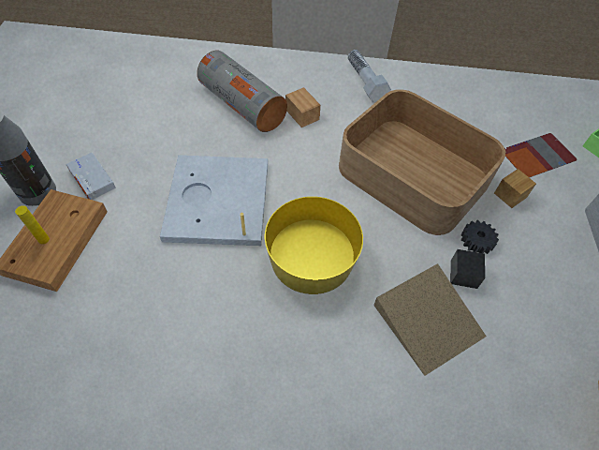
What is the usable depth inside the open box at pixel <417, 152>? approximately 5.1 centimetres
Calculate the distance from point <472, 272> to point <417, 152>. approximately 19.1 centimetres
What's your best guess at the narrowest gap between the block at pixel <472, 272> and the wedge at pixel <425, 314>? approximately 0.7 centimetres
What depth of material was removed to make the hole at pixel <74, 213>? approximately 0.5 centimetres
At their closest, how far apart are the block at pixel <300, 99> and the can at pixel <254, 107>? approximately 0.8 centimetres
